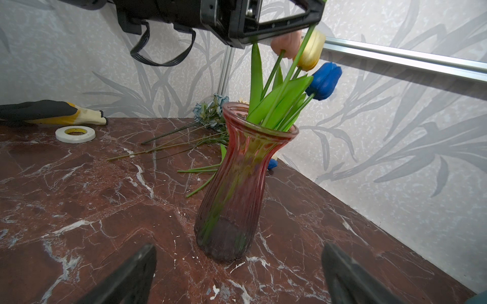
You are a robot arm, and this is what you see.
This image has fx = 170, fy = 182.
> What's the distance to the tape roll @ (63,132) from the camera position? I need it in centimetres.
41.4 centimetres.
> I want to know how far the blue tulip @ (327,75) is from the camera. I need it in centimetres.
21.3 centimetres.
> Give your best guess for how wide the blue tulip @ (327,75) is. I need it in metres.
0.031 metres.
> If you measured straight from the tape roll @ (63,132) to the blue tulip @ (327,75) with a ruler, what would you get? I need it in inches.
22.5 inches.
